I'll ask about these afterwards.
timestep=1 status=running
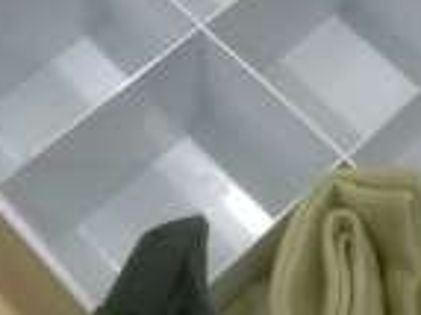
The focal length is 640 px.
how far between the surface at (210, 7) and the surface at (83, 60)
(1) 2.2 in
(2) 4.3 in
1
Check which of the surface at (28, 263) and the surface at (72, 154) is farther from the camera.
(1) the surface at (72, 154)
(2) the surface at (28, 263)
2
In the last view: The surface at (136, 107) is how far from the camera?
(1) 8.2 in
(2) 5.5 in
1
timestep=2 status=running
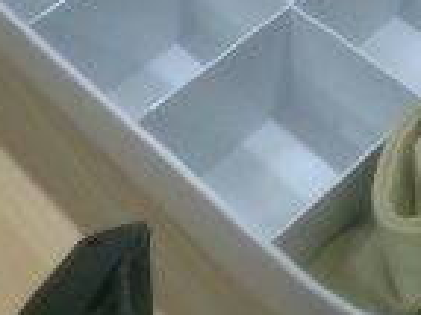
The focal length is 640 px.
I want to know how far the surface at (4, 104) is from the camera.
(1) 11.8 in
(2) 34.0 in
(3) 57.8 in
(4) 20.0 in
1
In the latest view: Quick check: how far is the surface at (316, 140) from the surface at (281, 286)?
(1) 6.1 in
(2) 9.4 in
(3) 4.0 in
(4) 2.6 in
3
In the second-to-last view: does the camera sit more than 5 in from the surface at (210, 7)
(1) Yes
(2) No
1
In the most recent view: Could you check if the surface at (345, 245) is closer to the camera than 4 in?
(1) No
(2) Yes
1
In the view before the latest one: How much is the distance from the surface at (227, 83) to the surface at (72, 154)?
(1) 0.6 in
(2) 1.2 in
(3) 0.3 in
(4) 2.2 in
4
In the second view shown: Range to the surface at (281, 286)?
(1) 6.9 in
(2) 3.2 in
1
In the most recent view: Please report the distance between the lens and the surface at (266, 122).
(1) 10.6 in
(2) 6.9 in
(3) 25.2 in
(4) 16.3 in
1
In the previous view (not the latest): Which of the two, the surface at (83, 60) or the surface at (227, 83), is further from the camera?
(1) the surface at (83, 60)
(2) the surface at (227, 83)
1
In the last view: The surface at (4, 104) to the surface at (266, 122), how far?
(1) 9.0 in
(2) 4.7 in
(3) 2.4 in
2
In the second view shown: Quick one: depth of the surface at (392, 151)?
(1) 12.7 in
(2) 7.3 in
2
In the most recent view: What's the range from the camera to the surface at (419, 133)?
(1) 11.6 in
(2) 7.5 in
2
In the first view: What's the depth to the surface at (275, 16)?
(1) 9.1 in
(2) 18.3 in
1
